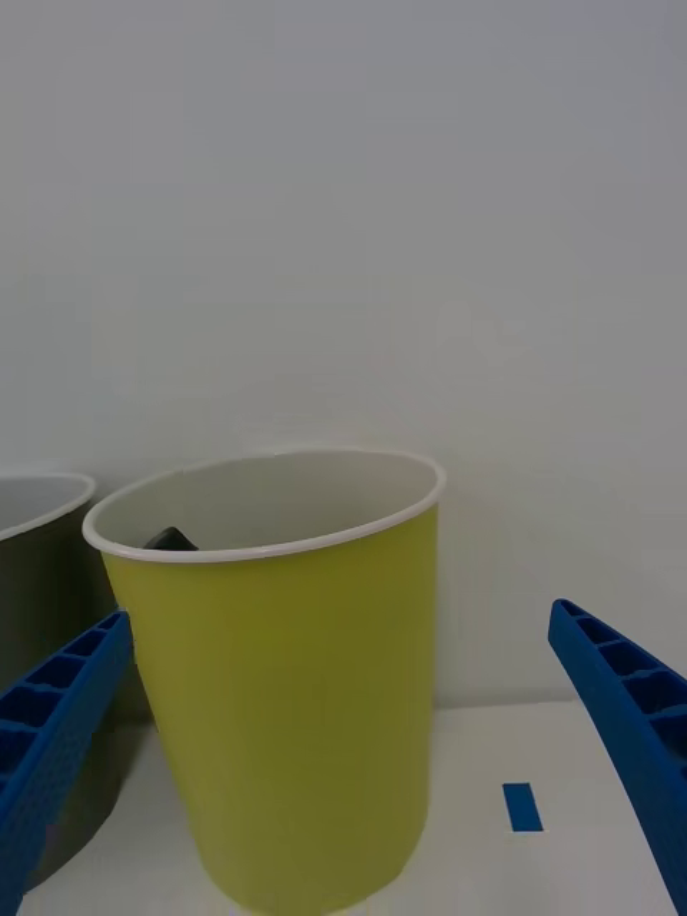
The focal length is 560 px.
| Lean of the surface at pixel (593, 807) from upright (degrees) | 90 |
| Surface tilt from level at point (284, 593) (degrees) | 78 |
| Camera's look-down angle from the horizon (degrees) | 12 |
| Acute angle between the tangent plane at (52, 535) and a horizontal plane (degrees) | 76 |
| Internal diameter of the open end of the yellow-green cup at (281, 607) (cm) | 18.6 |
